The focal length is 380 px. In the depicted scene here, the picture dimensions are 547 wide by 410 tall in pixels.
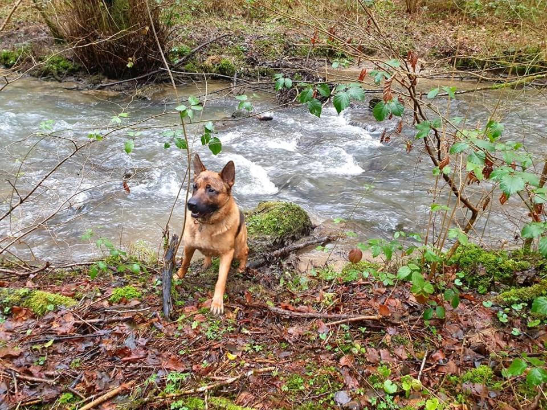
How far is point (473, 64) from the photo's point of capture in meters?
14.0

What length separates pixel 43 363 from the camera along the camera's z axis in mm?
2852

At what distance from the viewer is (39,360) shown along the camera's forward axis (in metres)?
2.88

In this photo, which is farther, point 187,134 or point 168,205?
point 187,134

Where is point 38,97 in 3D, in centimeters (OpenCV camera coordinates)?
(-743, -339, 1206)

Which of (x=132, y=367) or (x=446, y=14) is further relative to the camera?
(x=446, y=14)

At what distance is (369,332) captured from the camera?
3.37m

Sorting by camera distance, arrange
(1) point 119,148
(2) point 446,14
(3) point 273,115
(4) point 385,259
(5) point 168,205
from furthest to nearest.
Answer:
(2) point 446,14 → (3) point 273,115 → (1) point 119,148 → (5) point 168,205 → (4) point 385,259

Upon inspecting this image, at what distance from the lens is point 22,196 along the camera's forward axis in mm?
7062

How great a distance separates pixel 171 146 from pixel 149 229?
3.94 metres

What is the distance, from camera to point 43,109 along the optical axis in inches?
441

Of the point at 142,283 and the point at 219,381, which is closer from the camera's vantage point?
the point at 219,381

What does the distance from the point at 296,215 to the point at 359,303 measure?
7.72 feet

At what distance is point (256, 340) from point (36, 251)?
4247mm

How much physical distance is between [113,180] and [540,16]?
751cm

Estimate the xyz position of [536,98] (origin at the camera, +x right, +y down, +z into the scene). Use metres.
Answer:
(8.28, -3.36, 12.02)

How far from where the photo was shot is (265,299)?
400cm

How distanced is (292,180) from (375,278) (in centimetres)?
464

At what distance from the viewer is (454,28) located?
12.3 metres

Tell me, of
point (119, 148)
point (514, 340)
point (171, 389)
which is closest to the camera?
point (171, 389)

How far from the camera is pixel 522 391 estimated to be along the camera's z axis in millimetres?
2713

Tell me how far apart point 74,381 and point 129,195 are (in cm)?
529

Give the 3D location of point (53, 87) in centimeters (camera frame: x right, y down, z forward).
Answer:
(-756, -403, 1313)
